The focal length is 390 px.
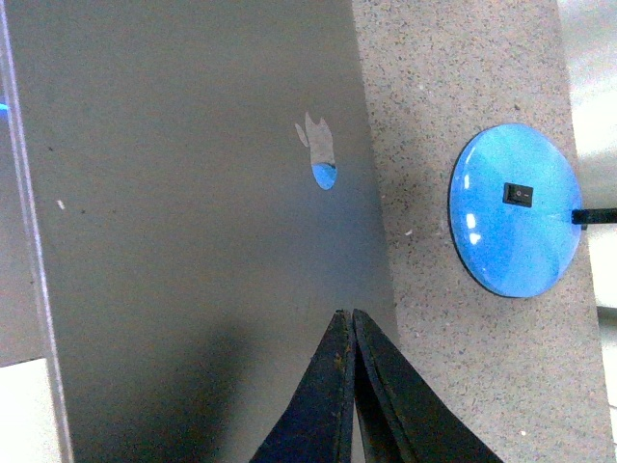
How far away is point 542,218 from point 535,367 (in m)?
0.127

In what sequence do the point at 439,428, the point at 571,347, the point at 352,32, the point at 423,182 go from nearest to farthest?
the point at 439,428 < the point at 352,32 < the point at 423,182 < the point at 571,347

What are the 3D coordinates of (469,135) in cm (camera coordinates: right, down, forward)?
(12.7, -7.9, 30.1)

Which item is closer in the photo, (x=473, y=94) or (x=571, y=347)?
(x=473, y=94)

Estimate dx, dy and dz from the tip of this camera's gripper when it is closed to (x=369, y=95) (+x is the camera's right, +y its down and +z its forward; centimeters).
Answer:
(3.4, -11.9, 16.2)

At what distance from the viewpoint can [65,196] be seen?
75 mm

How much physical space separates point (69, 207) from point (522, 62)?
0.378 m

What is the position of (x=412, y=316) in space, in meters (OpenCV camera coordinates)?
(0.072, 0.056, 0.267)

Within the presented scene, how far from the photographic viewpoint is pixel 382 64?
0.881ft

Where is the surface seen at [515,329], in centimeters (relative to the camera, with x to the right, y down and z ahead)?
(16.8, 7.6, 31.0)

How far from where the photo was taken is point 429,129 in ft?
0.930

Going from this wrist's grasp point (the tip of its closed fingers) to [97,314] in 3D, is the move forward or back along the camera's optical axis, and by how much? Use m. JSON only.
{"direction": "back", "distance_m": 0.023}

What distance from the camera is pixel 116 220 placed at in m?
0.082

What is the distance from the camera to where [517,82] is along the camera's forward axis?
329mm

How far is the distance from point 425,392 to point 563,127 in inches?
14.90

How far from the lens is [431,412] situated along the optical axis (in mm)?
65

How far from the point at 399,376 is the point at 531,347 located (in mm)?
304

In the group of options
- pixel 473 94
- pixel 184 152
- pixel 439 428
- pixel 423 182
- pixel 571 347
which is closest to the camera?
pixel 439 428

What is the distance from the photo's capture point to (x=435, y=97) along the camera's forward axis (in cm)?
28.8

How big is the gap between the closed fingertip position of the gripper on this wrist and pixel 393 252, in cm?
17.1

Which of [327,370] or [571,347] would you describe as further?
[571,347]

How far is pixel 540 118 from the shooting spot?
340mm

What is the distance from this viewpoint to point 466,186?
28.0 cm

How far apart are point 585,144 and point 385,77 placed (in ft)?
0.740

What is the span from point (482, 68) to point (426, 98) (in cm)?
7.1

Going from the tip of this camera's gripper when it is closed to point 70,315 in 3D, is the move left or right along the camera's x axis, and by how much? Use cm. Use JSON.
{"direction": "left", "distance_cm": 5.4}

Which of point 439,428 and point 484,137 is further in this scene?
point 484,137
